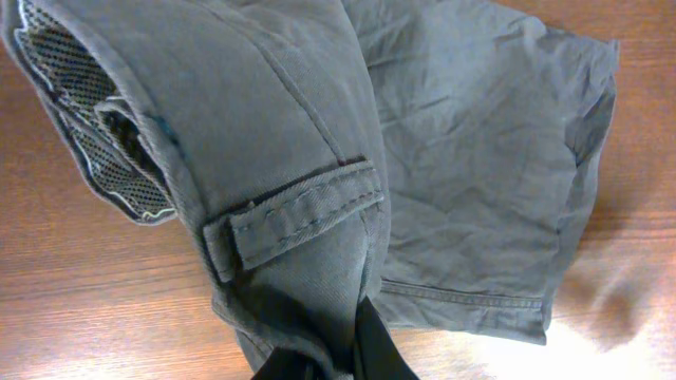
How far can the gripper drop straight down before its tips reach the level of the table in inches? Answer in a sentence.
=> I'd estimate 8.4in.
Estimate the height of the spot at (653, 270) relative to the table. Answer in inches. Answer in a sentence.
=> It's 0.0in up.
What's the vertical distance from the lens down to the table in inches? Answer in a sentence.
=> It's 12.0in up.
